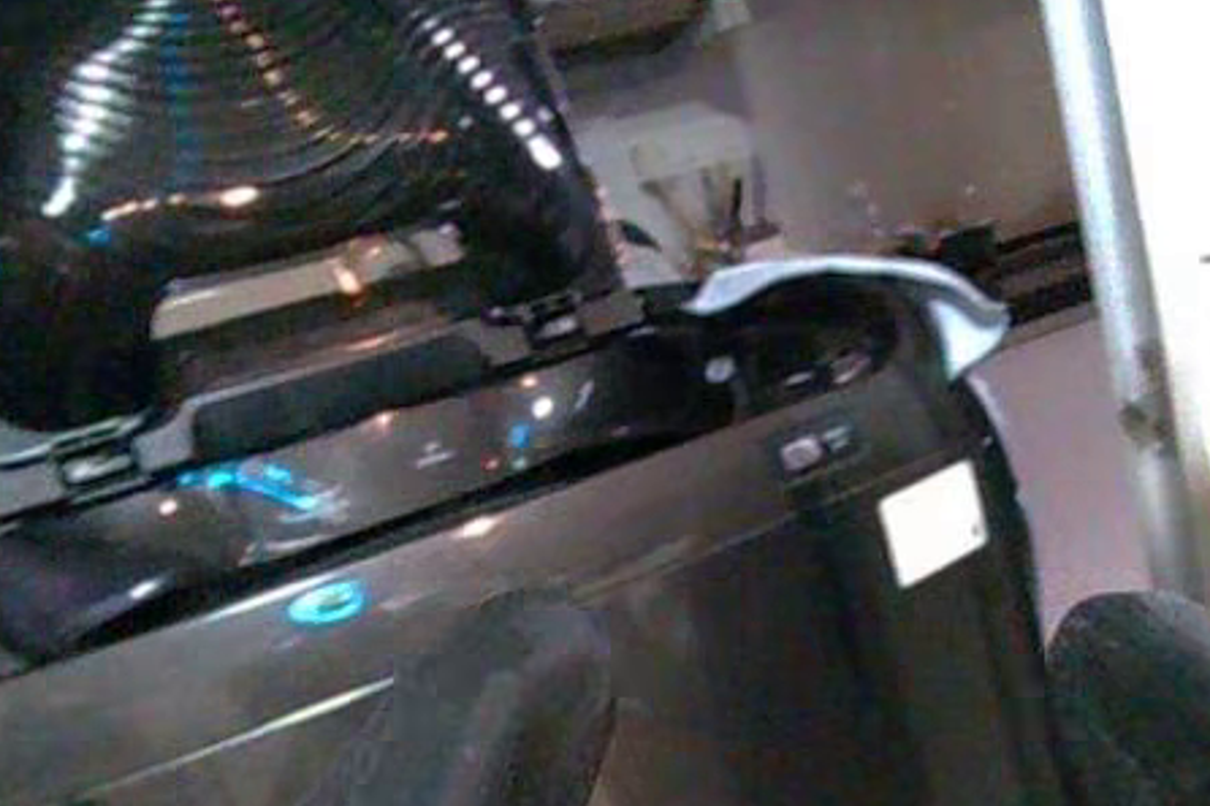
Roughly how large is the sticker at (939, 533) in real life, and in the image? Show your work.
Actual span ≈ 4.1 cm
Opposite edges: (914, 483), (954, 563)
Apparent span = √((954 − 914)² + (563 − 483)²) = 89 px
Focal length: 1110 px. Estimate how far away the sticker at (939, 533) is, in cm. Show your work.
Depth = focal length × actual span / apparent span = 1110 × 4.1 / 89 = 51.1 cm
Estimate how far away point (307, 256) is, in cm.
73.5
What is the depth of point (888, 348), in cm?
54.5
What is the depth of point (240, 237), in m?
0.69
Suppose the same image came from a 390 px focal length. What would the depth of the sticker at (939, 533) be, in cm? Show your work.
Depth = focal length × actual span / apparent span = 390 × 4.1 / 89 = 18.0 cm
